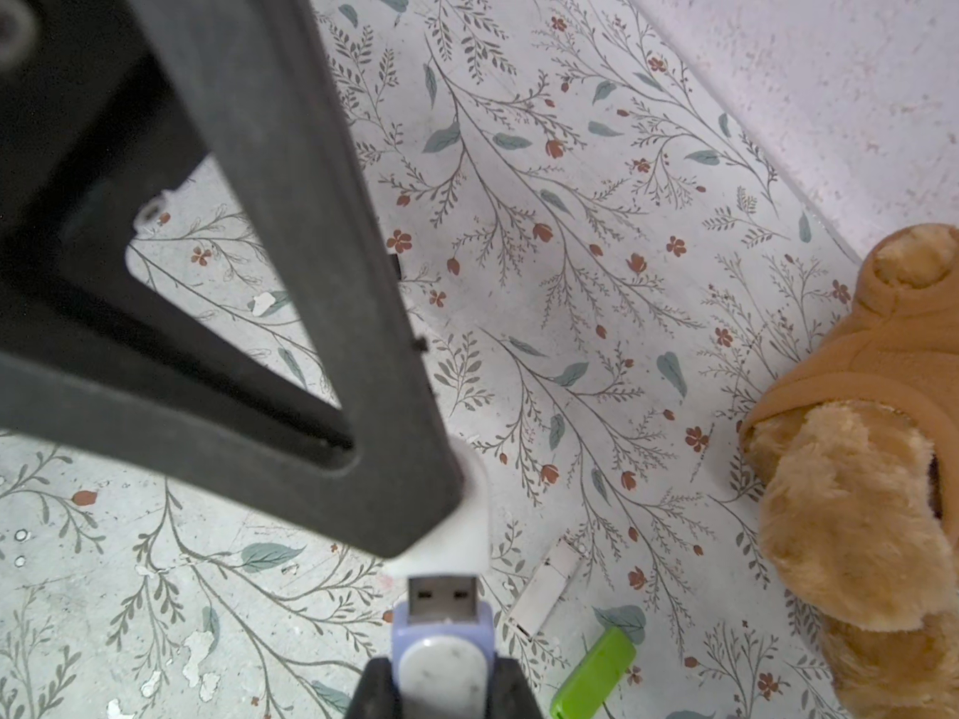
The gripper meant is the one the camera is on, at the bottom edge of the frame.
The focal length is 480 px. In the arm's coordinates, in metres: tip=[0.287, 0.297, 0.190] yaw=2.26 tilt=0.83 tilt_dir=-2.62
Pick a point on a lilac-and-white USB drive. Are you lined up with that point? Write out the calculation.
Lilac-and-white USB drive: pixel (441, 700)
Spot straight below the gripper: (445, 688)
Error right in the image ≈ -0.003 m
Error up in the image ≈ 0.000 m
Image right, in the arm's axes = (cos(yaw), sin(yaw)) = (cos(2.26), sin(2.26)) = (-0.636, 0.772)
Image up, in the arm's axes = (-sin(yaw), cos(yaw)) = (-0.772, -0.636)
Move = error right · image right + error up · image up = -0.003 · (-0.636, 0.772) + 0.000 · (-0.772, -0.636) = (0.002, -0.002) m
Goal = tip + move = (0.287, 0.297) + (0.002, -0.002) = (0.289, 0.295) m
Distance to move = √(0.002² + (-0.002)²) = 0.003 m
Lined up (within 0.02 m)? 0.003 < 0.02, so yes
